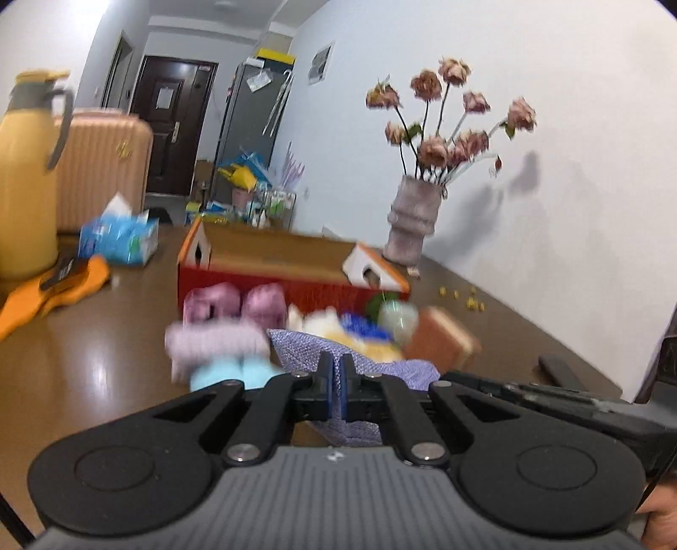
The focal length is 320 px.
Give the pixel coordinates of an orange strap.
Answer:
(27,299)

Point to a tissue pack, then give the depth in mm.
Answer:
(119, 239), 419 mm

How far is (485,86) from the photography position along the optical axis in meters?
0.805

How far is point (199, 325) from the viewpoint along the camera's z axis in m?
0.309

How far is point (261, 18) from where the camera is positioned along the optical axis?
2.869 m

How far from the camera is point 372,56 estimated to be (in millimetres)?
1418

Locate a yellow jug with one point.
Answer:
[26,178]

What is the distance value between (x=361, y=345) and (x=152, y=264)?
1.240 feet

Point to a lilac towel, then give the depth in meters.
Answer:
[212, 343], 0.279 meters

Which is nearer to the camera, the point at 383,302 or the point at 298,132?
the point at 383,302

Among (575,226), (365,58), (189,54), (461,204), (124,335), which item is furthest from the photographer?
(189,54)

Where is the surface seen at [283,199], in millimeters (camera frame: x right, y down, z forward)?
(-381, -582, 2147)

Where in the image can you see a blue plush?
[231, 372]

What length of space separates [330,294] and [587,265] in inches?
23.94

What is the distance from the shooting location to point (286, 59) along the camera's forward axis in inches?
102.79

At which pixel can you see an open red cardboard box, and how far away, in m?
[271, 254], 0.597 m

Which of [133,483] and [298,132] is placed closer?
[133,483]

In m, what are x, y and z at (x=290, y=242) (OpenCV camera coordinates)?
(-0.092, -0.078, 0.603)

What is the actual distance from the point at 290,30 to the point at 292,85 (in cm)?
108.6

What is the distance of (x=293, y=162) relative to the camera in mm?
2356

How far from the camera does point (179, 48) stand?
10.327ft

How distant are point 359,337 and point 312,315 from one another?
0.093 m

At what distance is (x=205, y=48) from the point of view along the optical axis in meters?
3.319
